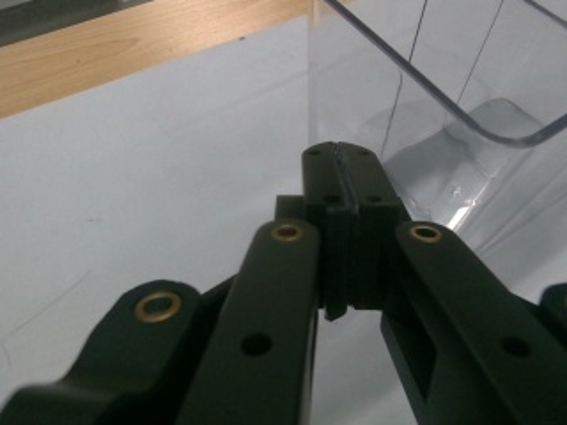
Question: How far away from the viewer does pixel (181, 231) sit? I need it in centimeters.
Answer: 17 centimeters from the camera.

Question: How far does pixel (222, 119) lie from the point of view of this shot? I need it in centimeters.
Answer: About 20 centimeters from the camera.

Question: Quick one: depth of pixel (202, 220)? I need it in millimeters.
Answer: 169 millimeters, roughly.

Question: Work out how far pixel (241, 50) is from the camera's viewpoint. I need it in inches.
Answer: It's about 9 inches away.

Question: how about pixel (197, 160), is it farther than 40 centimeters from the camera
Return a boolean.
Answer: False

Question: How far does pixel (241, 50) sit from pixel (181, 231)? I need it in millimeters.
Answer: About 120 millimeters apart.

